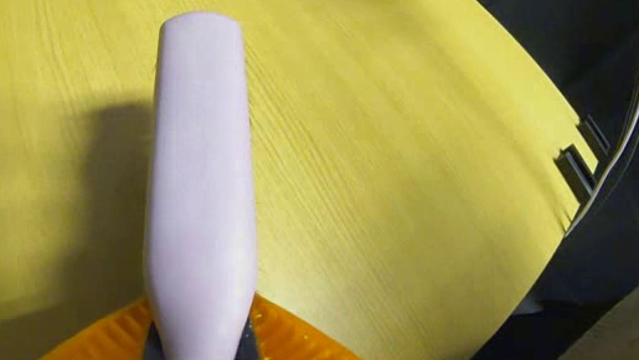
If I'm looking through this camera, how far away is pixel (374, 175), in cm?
28.7 centimetres.

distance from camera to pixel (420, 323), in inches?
9.9 inches.

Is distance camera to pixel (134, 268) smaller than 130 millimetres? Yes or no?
No.

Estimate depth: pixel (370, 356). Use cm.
22.4 centimetres.

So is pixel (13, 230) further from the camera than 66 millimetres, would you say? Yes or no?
Yes.

